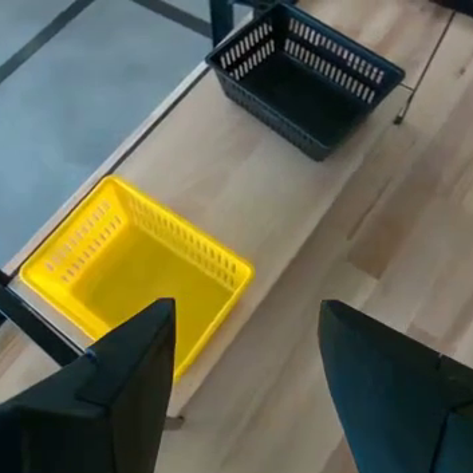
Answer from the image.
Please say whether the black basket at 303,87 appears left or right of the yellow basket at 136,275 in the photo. right
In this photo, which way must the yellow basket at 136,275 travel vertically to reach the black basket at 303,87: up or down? up
